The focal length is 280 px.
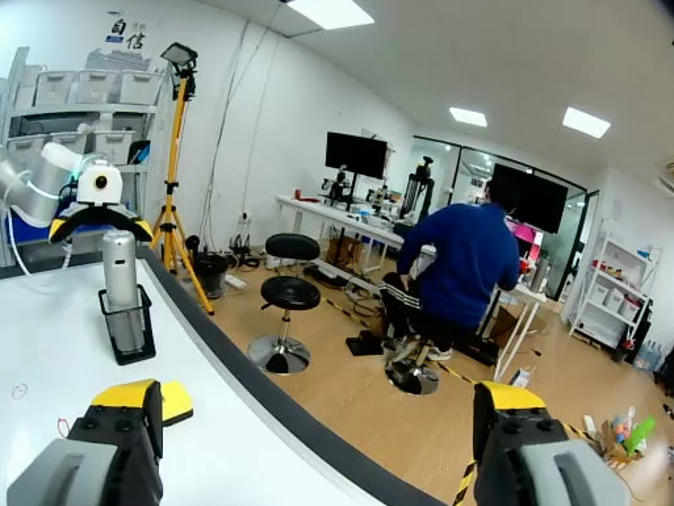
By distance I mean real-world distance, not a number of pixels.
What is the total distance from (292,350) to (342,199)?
1.513 metres

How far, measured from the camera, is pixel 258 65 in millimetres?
2417

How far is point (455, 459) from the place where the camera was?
999 mm

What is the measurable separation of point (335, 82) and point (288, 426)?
4.040 m

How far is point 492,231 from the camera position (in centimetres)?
122.8

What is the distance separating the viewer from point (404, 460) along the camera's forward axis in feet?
3.245

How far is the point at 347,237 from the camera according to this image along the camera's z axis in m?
3.367

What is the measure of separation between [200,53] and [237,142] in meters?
1.072

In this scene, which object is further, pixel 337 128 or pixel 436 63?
pixel 337 128

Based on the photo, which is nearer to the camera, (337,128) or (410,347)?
(410,347)

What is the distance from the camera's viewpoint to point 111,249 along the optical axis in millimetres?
274

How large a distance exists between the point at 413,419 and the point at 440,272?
80.2 cm

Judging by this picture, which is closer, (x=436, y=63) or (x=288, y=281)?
(x=288, y=281)

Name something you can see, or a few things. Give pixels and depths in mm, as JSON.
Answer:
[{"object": "probe", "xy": [121, 274], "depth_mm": 290}, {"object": "eraser", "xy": [174, 405], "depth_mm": 258}]

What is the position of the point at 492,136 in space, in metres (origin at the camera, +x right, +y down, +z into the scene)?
(3.054, -2.301, 4.464)

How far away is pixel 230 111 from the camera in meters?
2.408

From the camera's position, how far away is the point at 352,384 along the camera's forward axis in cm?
146.0

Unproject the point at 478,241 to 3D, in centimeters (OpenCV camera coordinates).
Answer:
(69.8, -6.4, 123.6)
